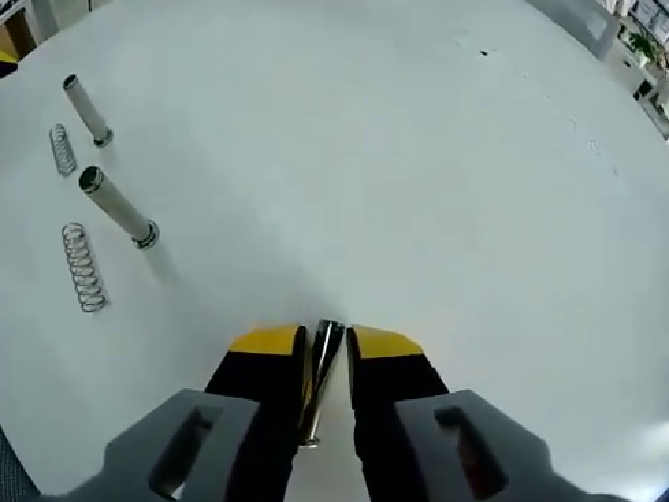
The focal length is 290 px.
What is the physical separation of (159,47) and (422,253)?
0.306 metres

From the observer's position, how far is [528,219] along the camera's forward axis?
0.565ft

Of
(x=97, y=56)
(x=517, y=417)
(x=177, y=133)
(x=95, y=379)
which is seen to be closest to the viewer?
(x=95, y=379)

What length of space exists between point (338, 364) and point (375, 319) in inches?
1.07

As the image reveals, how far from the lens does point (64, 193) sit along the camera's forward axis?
0.430ft

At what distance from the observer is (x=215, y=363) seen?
4.55 inches

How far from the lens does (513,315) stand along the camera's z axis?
14.3 centimetres

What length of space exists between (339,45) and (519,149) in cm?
19.1

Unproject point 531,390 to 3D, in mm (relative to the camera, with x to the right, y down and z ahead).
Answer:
(114, 85, 126)

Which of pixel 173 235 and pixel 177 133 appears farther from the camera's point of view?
pixel 177 133

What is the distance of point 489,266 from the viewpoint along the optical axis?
153 mm

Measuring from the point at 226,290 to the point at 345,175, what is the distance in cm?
9.1

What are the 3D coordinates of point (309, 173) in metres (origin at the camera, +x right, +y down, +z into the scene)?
(-0.014, -0.044, 0.161)

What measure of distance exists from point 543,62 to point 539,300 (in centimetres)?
45.7

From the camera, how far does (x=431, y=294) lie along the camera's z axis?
0.142 meters

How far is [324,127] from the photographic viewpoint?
6.97 inches

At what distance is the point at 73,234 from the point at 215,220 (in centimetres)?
9.8

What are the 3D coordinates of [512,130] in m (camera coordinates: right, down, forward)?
(0.164, -0.102, 0.211)

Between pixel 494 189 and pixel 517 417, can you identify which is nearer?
pixel 517 417

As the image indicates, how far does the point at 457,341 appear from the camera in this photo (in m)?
0.134

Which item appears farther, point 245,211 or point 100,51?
point 100,51

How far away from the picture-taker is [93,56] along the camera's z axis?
7.40 inches

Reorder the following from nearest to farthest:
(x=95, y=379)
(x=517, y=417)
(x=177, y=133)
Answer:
(x=95, y=379)
(x=517, y=417)
(x=177, y=133)
